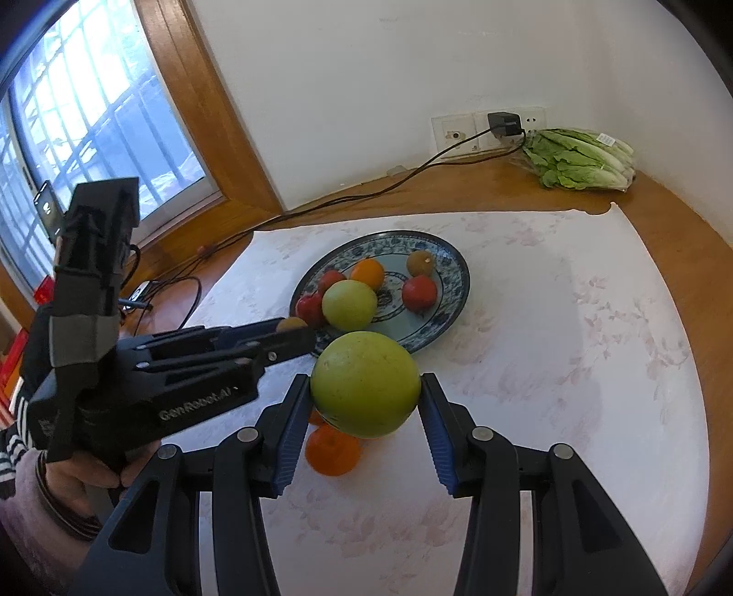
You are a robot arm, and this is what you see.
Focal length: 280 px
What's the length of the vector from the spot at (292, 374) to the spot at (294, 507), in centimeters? 11.9 cm
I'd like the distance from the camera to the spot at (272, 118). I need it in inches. 16.0 in
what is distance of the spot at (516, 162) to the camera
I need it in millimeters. 380 mm
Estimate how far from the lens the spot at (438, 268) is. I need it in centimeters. 27.4 cm
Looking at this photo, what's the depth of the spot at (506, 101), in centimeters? 40.7 cm
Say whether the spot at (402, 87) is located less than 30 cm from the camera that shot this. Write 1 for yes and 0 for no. 0
